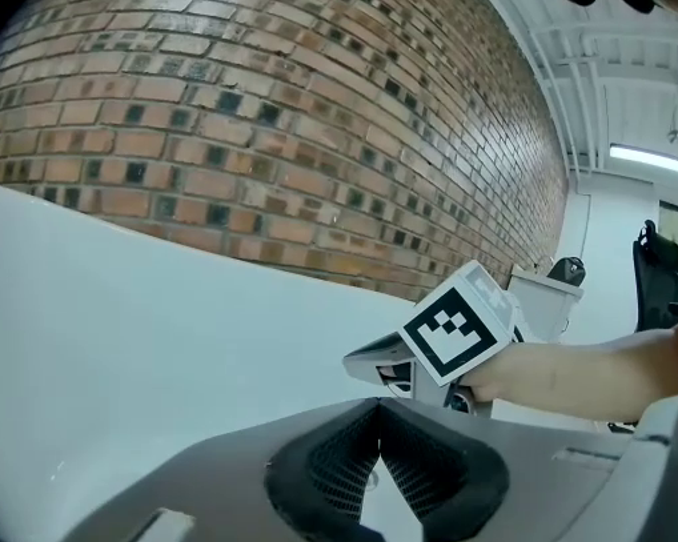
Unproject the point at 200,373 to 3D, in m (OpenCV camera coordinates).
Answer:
(-0.291, 0.201, 0.349)

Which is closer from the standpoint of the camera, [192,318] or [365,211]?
[192,318]

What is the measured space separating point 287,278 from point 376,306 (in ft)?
0.806

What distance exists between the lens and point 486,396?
13.7 centimetres

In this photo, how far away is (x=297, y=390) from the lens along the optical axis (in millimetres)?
456

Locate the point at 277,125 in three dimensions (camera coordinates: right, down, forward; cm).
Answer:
(-13.9, -31.3, 38.9)

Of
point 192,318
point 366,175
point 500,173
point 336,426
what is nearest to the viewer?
point 336,426

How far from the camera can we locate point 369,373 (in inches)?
7.78

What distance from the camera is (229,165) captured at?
376mm

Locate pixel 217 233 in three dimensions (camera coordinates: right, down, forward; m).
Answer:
(-0.255, -0.081, 0.401)

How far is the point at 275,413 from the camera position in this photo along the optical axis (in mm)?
430

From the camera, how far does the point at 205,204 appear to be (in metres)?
0.376

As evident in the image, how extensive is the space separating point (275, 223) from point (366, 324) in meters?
0.341

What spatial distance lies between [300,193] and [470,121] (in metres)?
0.748

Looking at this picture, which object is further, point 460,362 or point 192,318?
point 192,318

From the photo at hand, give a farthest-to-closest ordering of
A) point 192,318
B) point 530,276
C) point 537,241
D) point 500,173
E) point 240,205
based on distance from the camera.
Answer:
point 537,241 → point 530,276 → point 500,173 → point 240,205 → point 192,318

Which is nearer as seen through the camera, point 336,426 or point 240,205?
point 336,426

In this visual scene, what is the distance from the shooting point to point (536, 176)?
99.2cm

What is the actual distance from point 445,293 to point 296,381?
0.452 metres

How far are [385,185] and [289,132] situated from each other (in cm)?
27.9

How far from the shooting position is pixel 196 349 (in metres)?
0.349

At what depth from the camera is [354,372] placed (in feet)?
0.727

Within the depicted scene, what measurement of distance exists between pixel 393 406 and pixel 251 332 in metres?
0.389
